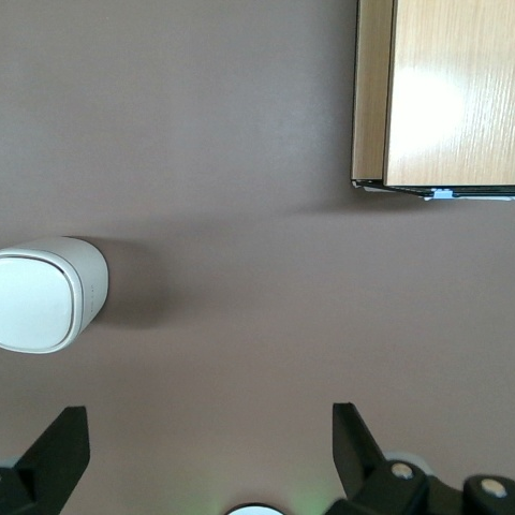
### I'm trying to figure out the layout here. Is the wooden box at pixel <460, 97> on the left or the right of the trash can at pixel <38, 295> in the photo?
Right.

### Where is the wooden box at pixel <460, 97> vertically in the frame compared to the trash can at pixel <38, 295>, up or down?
Up.

